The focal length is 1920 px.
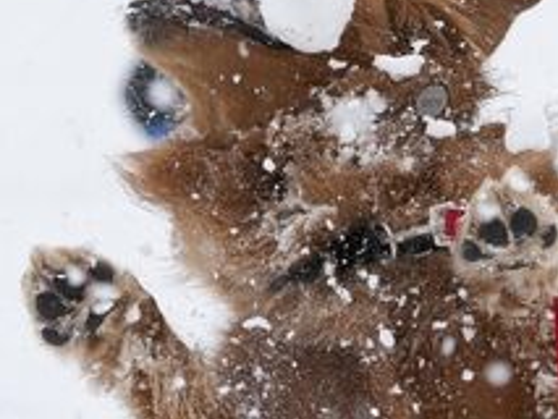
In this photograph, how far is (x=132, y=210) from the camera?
948cm

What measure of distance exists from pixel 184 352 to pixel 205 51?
0.51 meters

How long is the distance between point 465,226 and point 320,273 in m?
0.36

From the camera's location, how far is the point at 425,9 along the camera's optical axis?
3394mm

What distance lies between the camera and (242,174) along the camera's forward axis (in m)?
3.33

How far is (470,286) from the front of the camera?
309 cm

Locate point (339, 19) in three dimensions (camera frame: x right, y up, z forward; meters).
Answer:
(0.10, 0.32, 3.19)

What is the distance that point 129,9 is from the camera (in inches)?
131

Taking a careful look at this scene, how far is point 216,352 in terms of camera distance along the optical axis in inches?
130

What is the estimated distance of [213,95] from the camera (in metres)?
3.31

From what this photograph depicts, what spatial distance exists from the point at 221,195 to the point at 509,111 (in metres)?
0.53

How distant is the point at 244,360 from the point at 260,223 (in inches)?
9.4

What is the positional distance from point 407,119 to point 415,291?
31 cm

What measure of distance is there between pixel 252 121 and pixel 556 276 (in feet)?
2.06

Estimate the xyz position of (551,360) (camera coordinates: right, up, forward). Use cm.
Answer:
(44, -24, 312)

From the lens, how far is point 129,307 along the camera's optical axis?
3228mm

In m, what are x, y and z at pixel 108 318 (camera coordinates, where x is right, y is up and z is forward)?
(-0.28, -0.18, 3.20)

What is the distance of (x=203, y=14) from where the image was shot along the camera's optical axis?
3282mm
